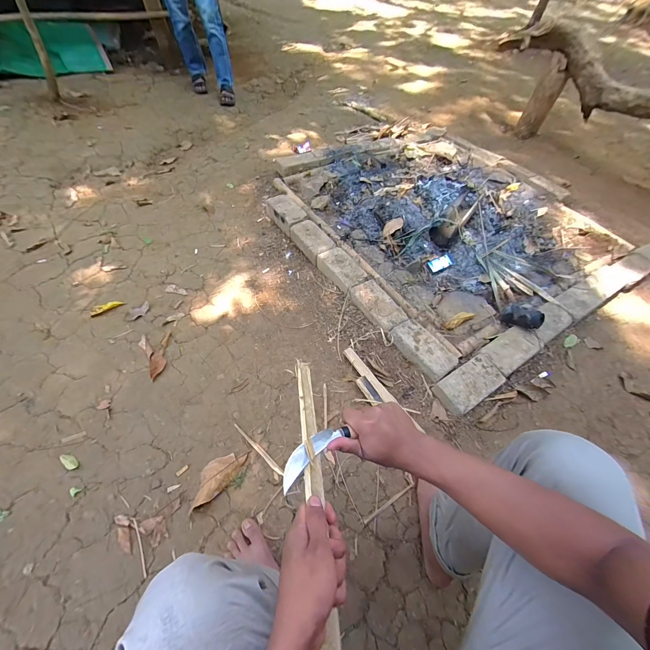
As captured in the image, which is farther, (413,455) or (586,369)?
(586,369)

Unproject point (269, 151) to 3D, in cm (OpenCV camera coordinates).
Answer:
(-33.9, -105.2, 185.2)

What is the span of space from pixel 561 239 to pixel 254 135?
6.177ft

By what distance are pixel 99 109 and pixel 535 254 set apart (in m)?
2.771

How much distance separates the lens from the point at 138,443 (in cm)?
81.5

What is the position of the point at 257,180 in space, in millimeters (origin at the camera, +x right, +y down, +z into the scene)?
(-365, -776, 1646)

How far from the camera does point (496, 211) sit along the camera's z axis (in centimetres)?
158.1

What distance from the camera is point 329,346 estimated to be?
3.342ft

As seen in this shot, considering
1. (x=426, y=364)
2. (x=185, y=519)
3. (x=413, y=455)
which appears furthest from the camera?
(x=426, y=364)

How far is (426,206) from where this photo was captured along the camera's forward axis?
147.2 cm

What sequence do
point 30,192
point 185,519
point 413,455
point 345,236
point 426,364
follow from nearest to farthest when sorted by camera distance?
point 413,455, point 185,519, point 426,364, point 345,236, point 30,192

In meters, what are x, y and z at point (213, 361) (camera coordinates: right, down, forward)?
(-0.357, 0.116, 0.983)

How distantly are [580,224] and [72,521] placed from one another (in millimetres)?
2226

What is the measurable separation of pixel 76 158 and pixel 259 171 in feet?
3.319

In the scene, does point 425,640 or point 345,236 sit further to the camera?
point 345,236

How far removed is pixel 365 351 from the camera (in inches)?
39.42

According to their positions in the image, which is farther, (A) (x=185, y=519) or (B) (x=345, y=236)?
(B) (x=345, y=236)

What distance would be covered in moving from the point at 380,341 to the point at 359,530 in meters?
0.524

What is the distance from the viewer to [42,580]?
65.0cm

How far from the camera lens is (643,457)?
0.868 metres

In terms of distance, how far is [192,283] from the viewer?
1193 millimetres

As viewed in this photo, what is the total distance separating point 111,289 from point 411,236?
1.245 metres

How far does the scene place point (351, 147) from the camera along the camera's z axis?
174.9cm
